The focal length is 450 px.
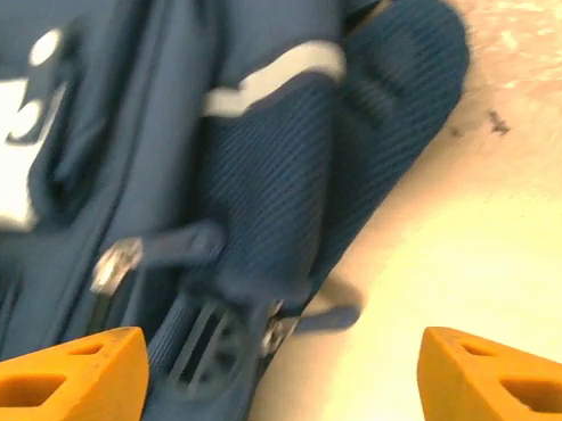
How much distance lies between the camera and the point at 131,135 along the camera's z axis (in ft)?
0.561

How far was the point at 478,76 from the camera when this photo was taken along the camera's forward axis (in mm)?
182

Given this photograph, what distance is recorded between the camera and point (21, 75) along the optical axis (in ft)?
0.634

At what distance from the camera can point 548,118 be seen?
0.168m

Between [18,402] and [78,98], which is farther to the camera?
[78,98]

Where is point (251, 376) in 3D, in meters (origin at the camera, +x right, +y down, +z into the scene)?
(-0.010, 0.059, 0.162)

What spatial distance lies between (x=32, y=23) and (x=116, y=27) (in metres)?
0.062

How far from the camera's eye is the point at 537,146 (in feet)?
0.554

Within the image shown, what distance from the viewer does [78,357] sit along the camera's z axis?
3.06 inches

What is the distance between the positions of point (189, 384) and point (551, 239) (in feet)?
0.449

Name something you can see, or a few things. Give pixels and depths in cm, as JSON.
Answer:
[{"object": "buckle", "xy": [202, 348], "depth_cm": 14.9}]

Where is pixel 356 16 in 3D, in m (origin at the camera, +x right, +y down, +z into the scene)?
(0.029, -0.075, 0.168)

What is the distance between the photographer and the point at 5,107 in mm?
191

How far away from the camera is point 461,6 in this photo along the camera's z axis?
0.188 meters

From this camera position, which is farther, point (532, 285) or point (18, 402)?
point (532, 285)

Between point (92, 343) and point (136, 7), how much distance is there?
146 mm

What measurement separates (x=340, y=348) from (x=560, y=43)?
0.497 ft
